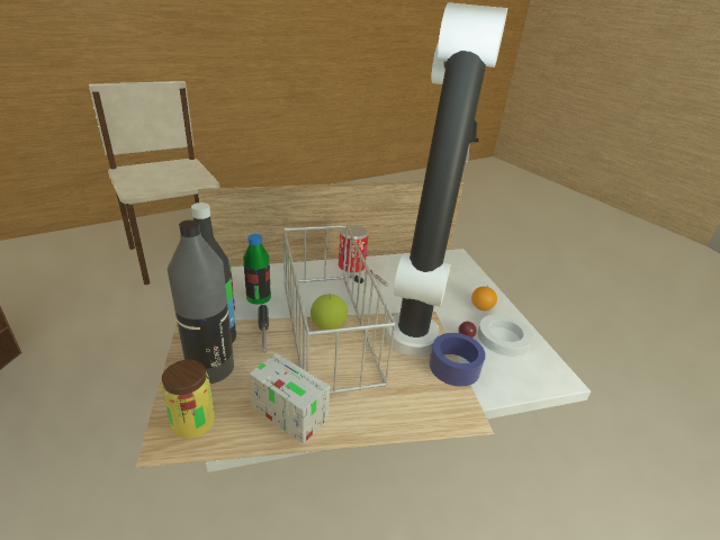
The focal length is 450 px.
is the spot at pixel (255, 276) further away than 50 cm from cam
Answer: Yes.
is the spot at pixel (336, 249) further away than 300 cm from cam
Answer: No.
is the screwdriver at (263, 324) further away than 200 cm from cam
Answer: No.
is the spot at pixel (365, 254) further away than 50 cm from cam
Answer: Yes.
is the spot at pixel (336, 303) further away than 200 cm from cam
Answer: No.
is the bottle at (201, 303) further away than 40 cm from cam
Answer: Yes.
